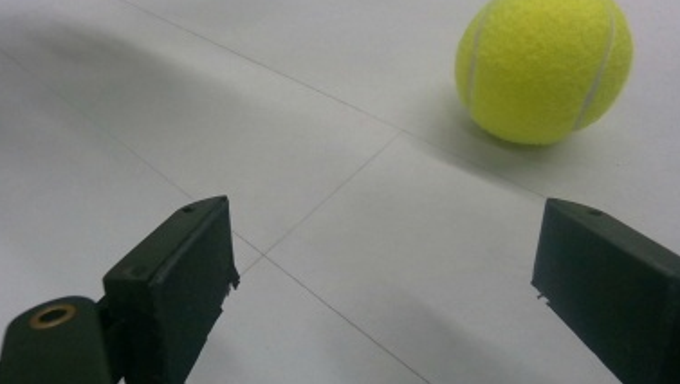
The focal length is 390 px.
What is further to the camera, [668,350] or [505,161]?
[505,161]

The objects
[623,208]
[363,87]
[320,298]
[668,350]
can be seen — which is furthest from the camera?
[363,87]

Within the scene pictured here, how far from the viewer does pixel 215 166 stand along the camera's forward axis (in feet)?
0.599

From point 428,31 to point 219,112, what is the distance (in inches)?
5.87

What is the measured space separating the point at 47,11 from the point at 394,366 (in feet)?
1.167

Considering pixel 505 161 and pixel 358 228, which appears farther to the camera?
pixel 505 161

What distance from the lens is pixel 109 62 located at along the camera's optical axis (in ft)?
0.820

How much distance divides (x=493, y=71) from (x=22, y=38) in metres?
0.311

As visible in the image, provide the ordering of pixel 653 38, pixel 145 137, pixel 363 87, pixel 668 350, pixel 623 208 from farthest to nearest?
1. pixel 653 38
2. pixel 363 87
3. pixel 145 137
4. pixel 623 208
5. pixel 668 350

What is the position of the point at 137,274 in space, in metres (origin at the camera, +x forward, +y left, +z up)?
(0.065, 0.034, -0.014)

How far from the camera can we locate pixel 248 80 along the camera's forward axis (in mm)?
231

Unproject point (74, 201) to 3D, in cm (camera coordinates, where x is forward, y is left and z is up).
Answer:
(17.1, 11.6, -0.4)

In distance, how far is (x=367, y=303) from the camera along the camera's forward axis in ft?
0.440

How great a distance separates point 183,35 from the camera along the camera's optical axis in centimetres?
27.2

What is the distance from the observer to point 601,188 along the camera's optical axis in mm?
165

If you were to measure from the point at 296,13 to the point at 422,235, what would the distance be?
0.211 meters

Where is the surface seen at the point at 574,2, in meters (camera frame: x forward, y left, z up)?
(0.137, -0.083, 0.067)

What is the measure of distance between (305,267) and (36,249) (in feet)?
0.352

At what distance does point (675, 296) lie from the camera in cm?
5.9

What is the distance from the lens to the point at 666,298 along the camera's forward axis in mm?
60

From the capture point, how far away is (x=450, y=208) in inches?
6.34

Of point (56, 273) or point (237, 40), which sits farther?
point (237, 40)

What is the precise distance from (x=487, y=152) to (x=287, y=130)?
98mm
